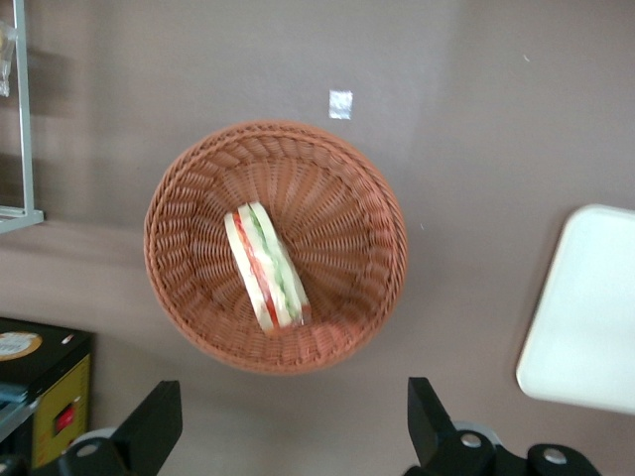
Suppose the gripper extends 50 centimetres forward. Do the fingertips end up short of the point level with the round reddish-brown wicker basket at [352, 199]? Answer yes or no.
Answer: No.
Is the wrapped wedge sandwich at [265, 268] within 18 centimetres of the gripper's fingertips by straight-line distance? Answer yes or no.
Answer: No.
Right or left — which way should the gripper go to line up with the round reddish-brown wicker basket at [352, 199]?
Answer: right
